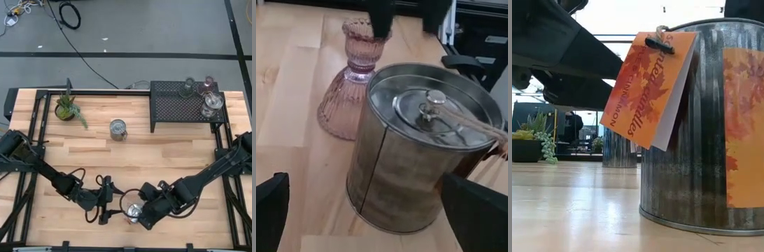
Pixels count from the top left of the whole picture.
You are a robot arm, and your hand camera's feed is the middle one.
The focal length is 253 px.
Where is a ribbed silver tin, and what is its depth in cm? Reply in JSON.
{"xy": [421, 148], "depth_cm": 12.0}
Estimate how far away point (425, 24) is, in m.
0.131
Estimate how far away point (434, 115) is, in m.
0.131
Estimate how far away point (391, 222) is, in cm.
16.8
